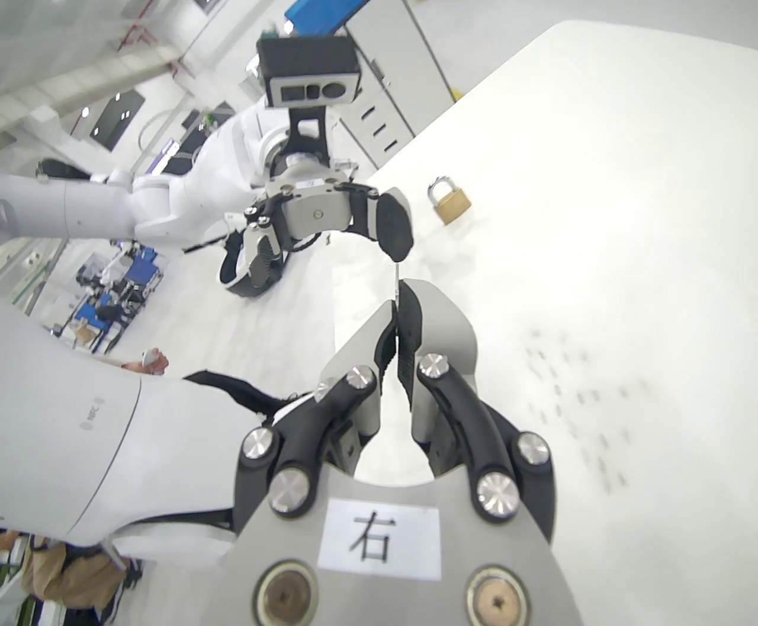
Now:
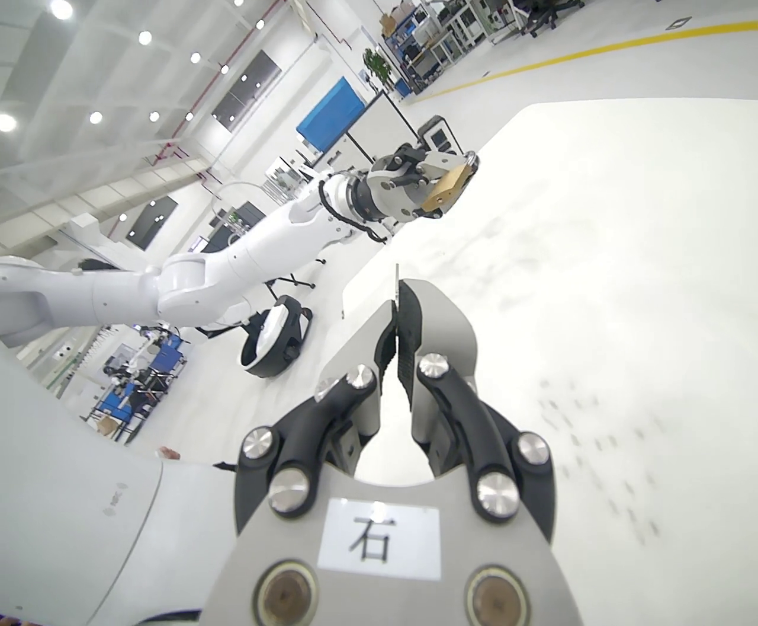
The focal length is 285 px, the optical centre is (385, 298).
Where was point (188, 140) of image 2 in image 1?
[157, 22]
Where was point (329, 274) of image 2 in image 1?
hidden
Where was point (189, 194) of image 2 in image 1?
[158, 88]
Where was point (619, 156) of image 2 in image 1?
[659, 97]
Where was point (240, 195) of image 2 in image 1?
[215, 93]
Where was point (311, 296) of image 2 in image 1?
hidden
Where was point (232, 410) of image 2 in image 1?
[212, 327]
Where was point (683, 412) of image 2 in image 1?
[671, 377]
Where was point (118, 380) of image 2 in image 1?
[92, 291]
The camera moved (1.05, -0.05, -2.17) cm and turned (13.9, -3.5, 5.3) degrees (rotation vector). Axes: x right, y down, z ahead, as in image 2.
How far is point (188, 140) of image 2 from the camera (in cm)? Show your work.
In image 1: (157, 22)
Lens distortion: too large to triangulate
Depth ~ 512.8 cm
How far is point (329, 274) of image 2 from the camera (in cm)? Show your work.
In image 1: hidden, so can't triangulate
Depth ~ 303.5 cm
